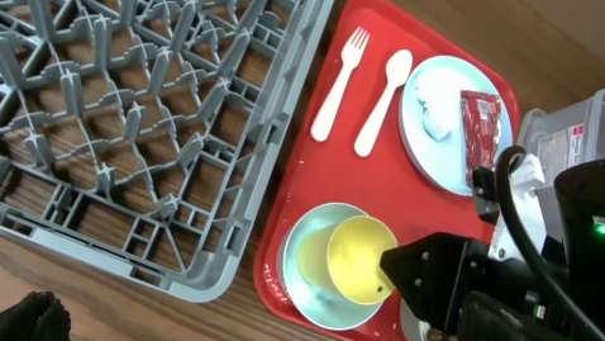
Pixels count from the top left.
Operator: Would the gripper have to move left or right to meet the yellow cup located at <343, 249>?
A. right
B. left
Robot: A. right
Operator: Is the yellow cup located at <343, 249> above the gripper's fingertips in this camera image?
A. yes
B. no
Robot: A. yes
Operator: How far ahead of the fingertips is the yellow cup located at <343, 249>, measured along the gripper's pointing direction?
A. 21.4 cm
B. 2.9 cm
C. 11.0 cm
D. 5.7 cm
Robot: A. 21.4 cm
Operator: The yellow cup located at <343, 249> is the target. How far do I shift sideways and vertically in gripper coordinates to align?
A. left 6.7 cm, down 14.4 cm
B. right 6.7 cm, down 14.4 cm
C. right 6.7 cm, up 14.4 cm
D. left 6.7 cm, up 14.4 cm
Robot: B. right 6.7 cm, down 14.4 cm
